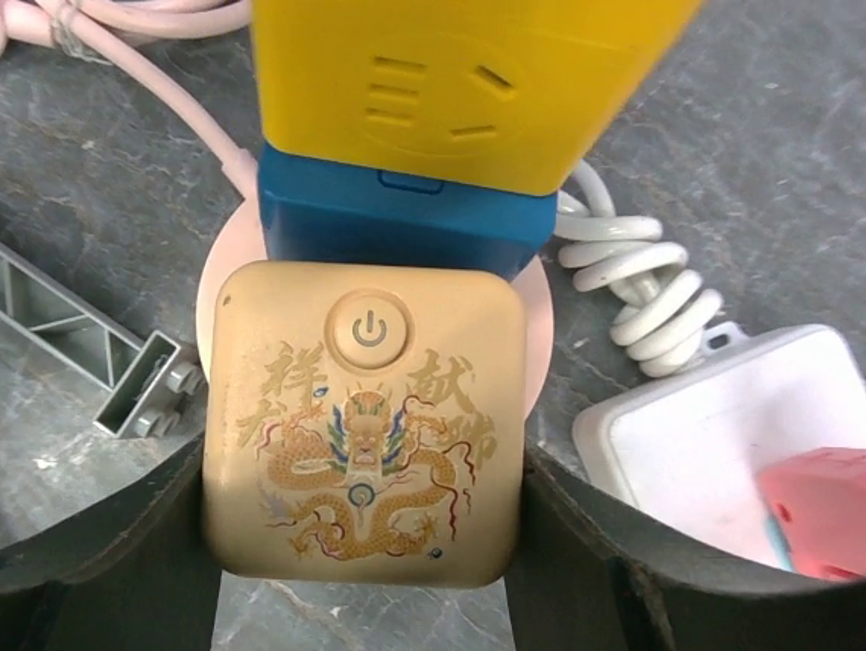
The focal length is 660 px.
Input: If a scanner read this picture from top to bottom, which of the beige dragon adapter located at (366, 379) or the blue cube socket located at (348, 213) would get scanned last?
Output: the beige dragon adapter
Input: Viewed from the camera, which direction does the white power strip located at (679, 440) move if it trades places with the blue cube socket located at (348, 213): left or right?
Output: left
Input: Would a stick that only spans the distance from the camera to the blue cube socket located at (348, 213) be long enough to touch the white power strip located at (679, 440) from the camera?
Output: no
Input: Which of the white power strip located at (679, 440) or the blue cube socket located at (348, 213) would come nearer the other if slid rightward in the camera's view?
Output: the blue cube socket
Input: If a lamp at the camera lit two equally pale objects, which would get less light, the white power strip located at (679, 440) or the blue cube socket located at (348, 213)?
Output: the white power strip
